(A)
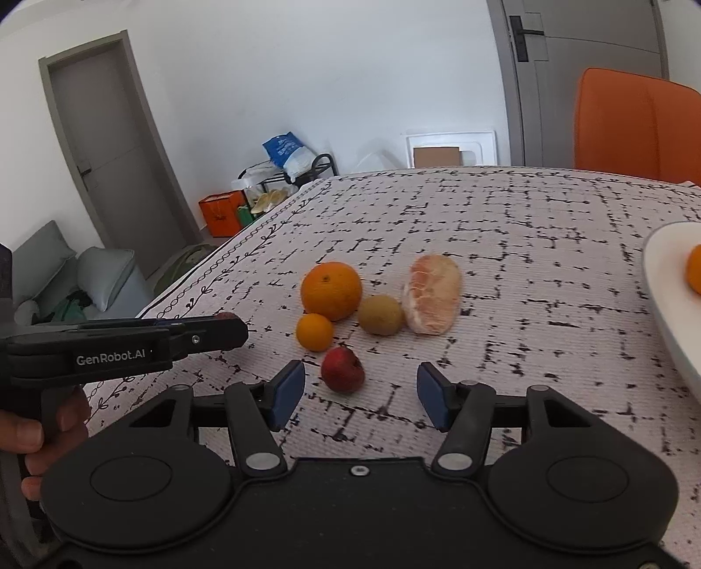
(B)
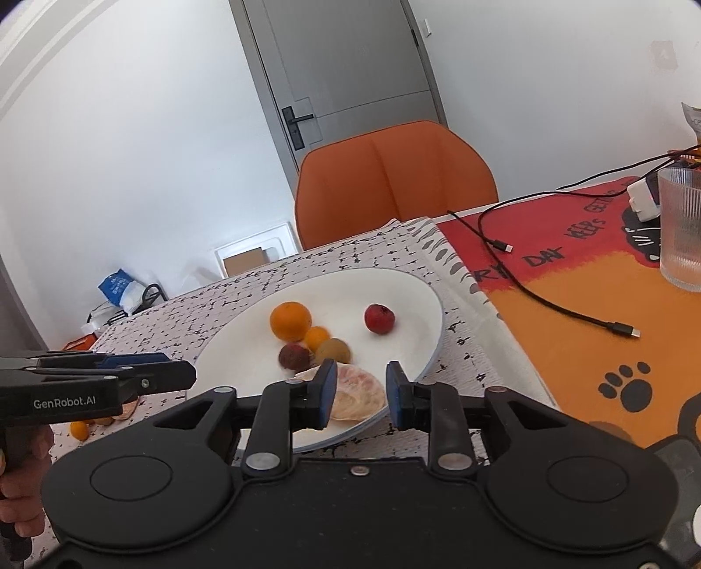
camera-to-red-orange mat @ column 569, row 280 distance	27cm
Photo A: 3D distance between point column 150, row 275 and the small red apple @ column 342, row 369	276cm
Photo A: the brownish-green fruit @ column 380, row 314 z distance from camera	20cm
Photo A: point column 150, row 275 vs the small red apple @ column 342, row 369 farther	Point column 150, row 275
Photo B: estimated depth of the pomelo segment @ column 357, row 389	20cm
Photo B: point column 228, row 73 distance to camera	133cm
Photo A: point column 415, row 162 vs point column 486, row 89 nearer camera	Point column 486, row 89
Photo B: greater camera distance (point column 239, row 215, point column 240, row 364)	Point column 239, row 215
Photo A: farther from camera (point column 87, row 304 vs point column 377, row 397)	Point column 87, row 304
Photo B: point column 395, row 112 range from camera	150cm
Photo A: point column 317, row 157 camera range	171cm
